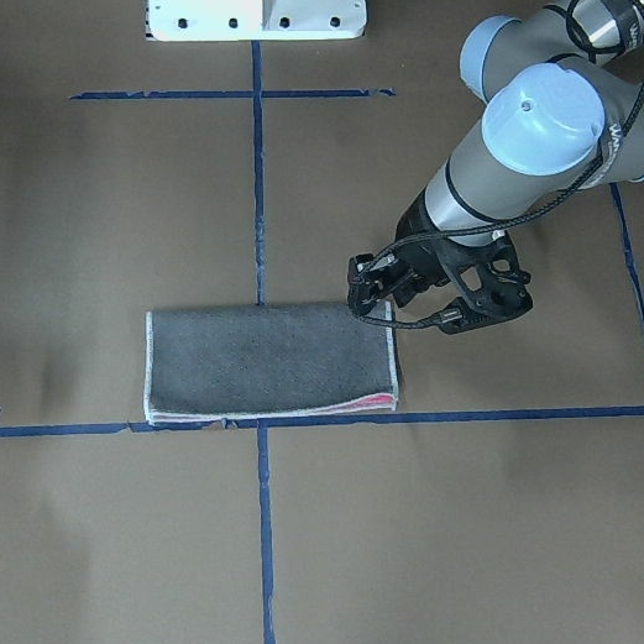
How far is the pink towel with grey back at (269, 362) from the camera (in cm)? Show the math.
Endpoints: (144, 367), (394, 356)
Real size: about 24.9 cm
Apparent size = sqrt((394 - 144)^2 + (367 - 356)^2) = 250 px
Focal length: about 850 px
Depth = focal length * real size / apparent size = 850 * 24.9 / 250 = 84.7 cm
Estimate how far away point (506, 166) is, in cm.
62.4
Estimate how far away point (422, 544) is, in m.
0.792
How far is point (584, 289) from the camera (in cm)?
91.2
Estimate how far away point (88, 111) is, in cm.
97.3
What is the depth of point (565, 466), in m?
0.829
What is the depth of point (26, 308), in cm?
87.7
